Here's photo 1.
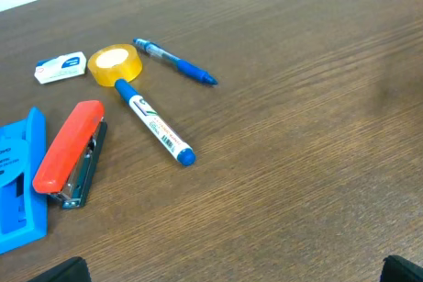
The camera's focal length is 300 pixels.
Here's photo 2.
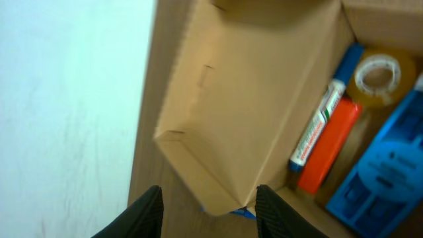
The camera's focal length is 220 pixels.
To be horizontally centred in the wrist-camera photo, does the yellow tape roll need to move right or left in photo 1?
right

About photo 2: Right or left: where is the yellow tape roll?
right

